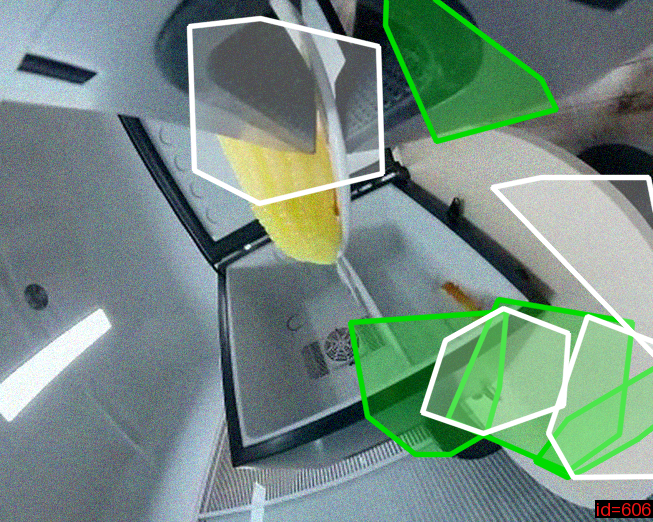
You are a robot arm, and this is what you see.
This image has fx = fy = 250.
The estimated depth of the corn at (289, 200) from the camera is 119 mm.
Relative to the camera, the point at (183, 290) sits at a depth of 2647 mm.
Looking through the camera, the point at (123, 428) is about 1508 mm away.
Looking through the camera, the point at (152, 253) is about 2491 mm away.
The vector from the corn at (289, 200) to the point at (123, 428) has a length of 2609 mm.
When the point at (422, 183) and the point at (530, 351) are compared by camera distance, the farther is the point at (422, 183).
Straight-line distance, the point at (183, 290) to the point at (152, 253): 546 mm.
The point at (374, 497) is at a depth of 821 mm.
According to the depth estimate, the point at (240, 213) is 475 mm from the camera.
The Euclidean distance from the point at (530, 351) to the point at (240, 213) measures 593 mm.
